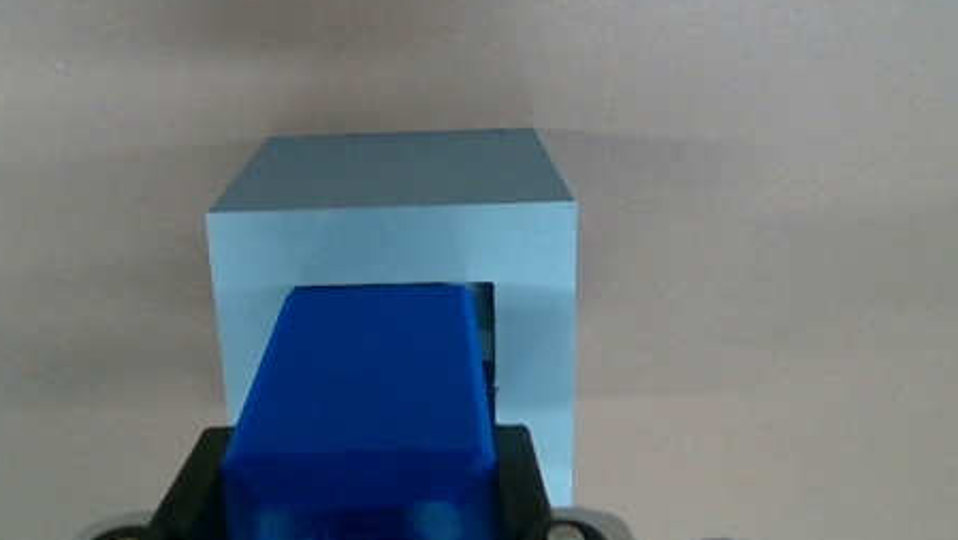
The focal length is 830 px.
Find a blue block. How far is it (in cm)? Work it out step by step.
Pixel: (359, 462)
Opposite edges: (225, 480), (491, 480)
Size in the image = 491 - 225 = 266 px
Physical size ≈ 4.2 cm
Distance = focal length · physical size / size in the image = 830 · 4.2 / 266 = 13.1 cm
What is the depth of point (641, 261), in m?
0.286
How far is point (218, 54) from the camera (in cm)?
26.7
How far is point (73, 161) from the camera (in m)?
0.277
